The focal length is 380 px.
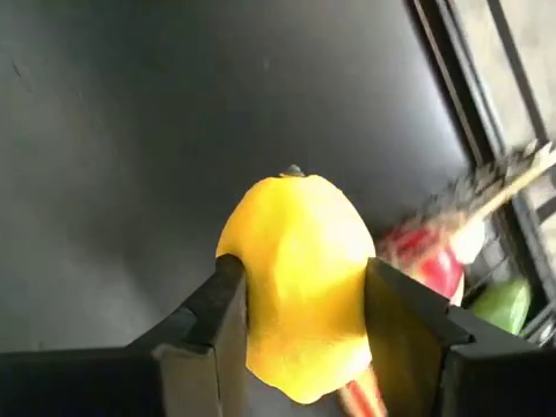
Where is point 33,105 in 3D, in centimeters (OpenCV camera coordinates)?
(-16.1, -6.7, 24.3)

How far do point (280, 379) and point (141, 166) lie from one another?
0.689 feet

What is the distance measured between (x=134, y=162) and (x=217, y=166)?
60 millimetres

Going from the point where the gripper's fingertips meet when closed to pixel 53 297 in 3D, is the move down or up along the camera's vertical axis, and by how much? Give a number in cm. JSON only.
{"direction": "down", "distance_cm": 4.1}

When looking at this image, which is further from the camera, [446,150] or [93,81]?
[446,150]

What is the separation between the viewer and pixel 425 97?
1.191ft

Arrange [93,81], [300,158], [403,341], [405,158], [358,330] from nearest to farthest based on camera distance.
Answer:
[403,341]
[358,330]
[93,81]
[300,158]
[405,158]

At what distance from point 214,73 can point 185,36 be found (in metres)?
0.033

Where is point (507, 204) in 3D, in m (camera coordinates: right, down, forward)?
(0.237, -0.004, 0.386)

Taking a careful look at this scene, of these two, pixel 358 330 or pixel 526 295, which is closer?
pixel 358 330

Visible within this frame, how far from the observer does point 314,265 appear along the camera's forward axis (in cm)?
9.3

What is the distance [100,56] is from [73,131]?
0.182ft

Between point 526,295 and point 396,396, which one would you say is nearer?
point 396,396

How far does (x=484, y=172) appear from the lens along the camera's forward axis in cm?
38.3

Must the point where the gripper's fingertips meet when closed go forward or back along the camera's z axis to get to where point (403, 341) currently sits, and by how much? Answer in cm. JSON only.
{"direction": "back", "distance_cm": 3.3}

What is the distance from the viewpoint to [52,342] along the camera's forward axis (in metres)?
0.250

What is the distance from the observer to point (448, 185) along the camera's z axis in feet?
1.236

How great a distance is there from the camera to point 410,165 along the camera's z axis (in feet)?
1.176

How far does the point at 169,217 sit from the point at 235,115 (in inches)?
3.70

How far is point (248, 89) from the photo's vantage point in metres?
0.298

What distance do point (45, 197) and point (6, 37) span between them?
0.342 ft

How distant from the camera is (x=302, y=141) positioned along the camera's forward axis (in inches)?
12.45

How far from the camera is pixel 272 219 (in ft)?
0.325

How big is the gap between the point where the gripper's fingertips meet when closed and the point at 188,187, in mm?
193

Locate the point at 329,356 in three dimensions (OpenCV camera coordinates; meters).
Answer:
(0.013, 0.038, 0.097)

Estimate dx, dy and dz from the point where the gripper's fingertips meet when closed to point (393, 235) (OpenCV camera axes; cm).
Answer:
(9.6, 0.6, 23.6)

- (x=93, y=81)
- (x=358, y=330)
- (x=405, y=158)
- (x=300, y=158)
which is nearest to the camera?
(x=358, y=330)
